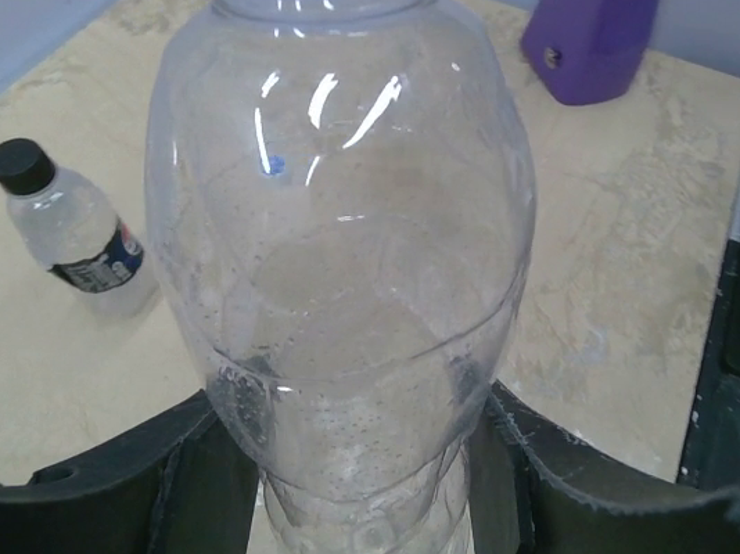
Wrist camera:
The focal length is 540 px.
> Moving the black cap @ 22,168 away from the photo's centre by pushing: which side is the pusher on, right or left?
right
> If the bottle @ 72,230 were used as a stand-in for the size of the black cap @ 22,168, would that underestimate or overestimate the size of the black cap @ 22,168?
overestimate
